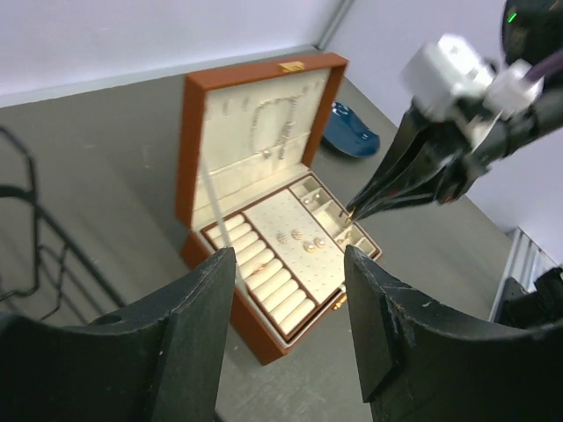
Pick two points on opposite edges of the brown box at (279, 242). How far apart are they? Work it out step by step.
Actual size ~ 28.7 cm
Endpoints: (247, 64), (297, 342)
Size in the image = sqrt((297 - 247)**2 + (342 - 64)**2) = 282 px
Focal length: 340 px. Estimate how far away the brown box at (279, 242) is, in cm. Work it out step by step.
Distance from the camera = focal length * actual size / size in the image = 340 * 28.7 / 282 = 34.6 cm
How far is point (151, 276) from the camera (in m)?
0.40
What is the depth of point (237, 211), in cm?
42.9
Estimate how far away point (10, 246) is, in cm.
35.0
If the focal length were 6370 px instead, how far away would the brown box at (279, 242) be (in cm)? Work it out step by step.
Distance from the camera = focal length * actual size / size in the image = 6370 * 28.7 / 282 = 648.3 cm
